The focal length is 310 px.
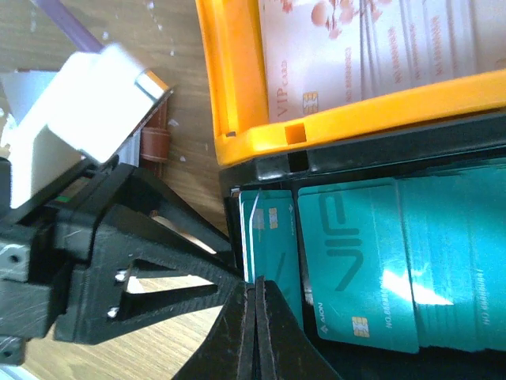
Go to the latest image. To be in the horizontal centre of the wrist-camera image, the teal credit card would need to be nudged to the left.
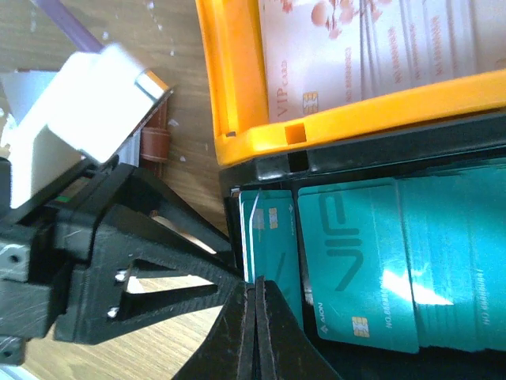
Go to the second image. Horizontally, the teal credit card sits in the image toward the right.
